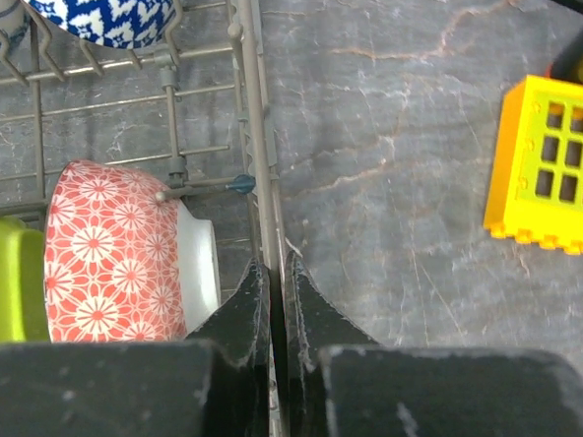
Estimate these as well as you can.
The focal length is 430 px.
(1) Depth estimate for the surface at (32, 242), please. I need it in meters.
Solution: 0.194
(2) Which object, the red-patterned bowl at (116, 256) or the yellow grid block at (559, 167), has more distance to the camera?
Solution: yellow grid block
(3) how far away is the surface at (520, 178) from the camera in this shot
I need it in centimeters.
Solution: 25.9
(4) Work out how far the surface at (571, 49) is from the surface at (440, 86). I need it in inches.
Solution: 3.1
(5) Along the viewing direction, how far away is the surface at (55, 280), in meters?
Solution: 0.152
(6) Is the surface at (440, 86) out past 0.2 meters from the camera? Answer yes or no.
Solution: Yes
